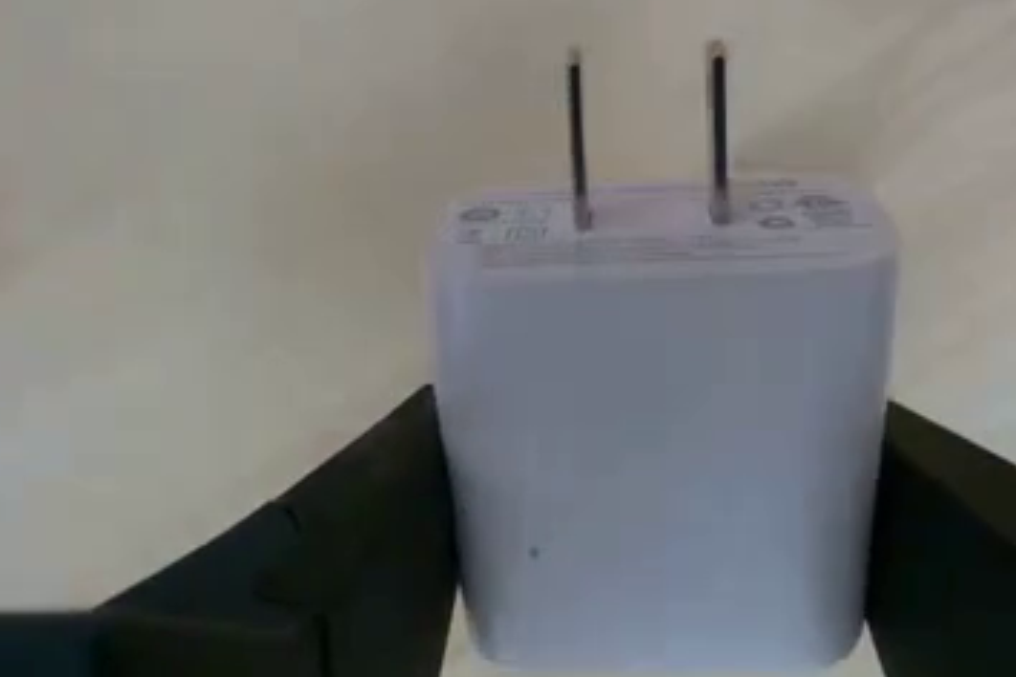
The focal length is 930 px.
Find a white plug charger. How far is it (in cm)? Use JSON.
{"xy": [658, 431], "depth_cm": 7.9}
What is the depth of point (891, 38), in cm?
13.6
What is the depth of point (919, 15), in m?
0.136
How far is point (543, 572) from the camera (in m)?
0.084
